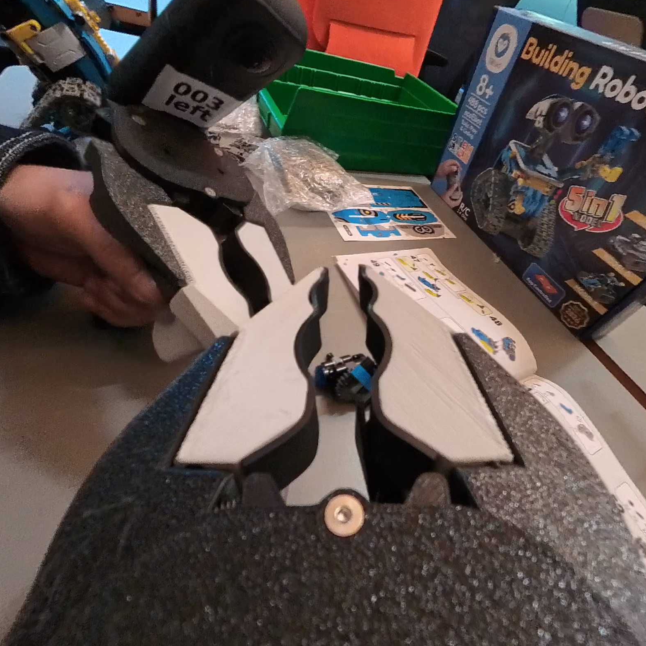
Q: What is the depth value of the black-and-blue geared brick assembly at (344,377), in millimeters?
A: 225 millimeters from the camera.
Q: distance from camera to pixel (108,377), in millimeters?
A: I'd estimate 223 millimeters.
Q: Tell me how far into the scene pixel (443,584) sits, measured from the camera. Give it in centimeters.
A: That's 4.5 centimeters.
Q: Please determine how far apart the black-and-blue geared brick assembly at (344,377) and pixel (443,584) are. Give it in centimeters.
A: Close to 17.9 centimeters.
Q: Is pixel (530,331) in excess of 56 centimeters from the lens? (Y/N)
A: N.
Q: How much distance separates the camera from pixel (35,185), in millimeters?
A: I'd say 171 millimeters.
